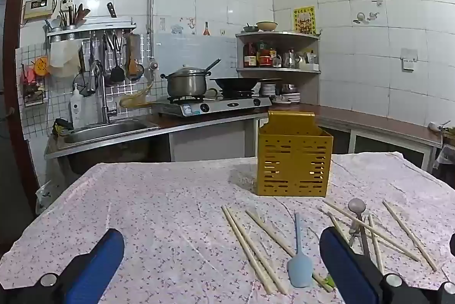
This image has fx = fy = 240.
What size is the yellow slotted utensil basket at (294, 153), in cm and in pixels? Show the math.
Real span ≈ 18.4 cm
Edges: (293, 196), (296, 111)
Apparent span = √((296 - 293)² + (196 - 111)²) = 85 px
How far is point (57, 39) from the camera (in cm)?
101.5
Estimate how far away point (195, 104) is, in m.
1.284
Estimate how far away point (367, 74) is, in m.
1.556
